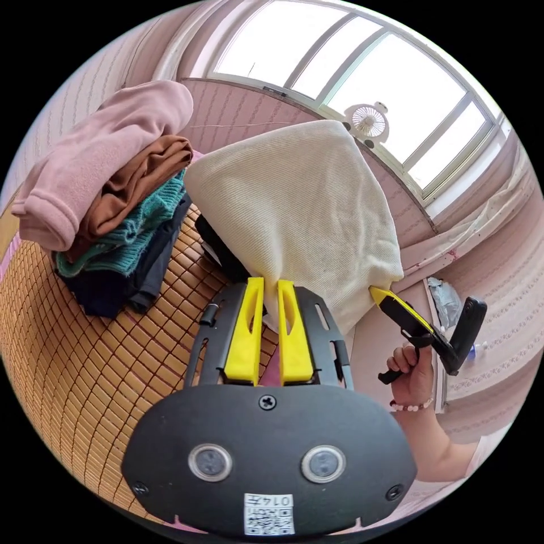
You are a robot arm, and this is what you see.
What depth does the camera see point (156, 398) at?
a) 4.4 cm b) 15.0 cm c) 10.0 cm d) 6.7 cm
b)
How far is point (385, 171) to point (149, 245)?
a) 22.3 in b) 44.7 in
b)
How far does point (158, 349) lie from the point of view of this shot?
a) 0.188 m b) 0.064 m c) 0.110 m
a)
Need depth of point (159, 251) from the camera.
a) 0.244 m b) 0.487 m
a)
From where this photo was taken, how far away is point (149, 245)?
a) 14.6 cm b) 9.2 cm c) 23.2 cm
c)
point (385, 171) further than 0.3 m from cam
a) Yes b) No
a)
